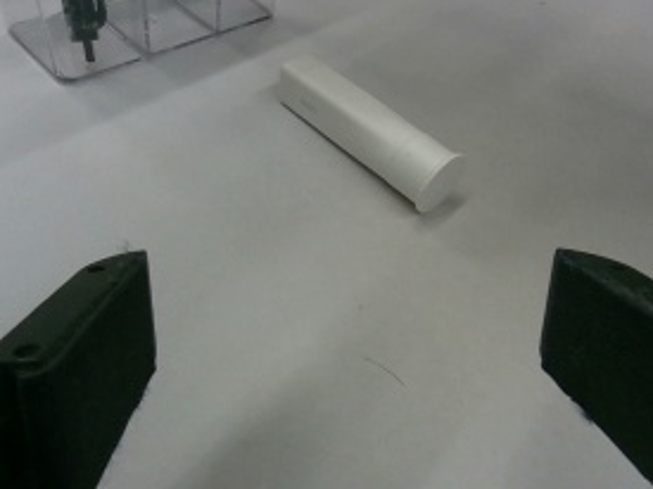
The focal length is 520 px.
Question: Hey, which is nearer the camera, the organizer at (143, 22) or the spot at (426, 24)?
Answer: the organizer at (143, 22)

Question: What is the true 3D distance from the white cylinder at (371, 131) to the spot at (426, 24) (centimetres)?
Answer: 14.9 cm

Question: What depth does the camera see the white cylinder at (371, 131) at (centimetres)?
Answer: 20.5 cm

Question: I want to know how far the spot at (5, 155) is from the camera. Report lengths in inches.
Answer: 7.5 in

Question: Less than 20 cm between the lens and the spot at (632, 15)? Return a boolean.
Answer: false

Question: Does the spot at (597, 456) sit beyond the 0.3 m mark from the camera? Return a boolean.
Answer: false

